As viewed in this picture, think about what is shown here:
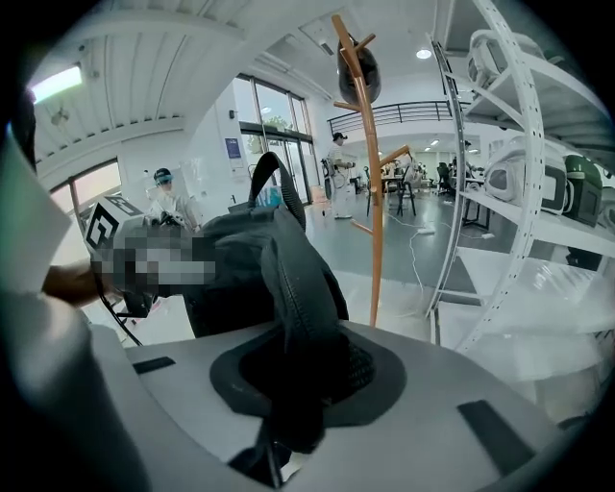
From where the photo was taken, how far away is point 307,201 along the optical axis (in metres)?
5.130

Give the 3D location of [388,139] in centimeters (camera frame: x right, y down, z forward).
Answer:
(303.2, -416.1, 444.3)

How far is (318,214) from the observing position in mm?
3706

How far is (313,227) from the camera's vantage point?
9.317 ft

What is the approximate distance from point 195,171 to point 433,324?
11.596 ft

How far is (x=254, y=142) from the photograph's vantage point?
10.375ft

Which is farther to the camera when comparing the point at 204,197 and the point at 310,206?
the point at 310,206

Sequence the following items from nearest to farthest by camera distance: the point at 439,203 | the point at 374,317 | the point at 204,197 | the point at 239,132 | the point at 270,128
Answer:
the point at 374,317 → the point at 204,197 → the point at 239,132 → the point at 439,203 → the point at 270,128

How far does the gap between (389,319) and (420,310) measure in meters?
0.284

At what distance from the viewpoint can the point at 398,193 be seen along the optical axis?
2486mm

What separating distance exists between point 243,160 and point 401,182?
3.352m

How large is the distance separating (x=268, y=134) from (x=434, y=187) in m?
5.738

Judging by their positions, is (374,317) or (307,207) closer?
(374,317)

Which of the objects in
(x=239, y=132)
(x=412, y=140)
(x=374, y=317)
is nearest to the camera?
(x=374, y=317)

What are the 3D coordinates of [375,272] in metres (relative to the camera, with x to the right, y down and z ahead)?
(0.250, 0.096, 0.525)

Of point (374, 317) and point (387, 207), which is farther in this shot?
point (387, 207)

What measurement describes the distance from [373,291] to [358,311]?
83.5cm

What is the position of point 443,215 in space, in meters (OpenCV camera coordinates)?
(2.530, -0.603, 2.150)

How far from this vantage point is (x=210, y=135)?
209.3 centimetres

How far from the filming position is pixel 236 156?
2.635 m

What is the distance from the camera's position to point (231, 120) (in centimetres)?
232.1

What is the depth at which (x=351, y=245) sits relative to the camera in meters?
1.880

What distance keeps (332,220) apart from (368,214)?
30.92 inches
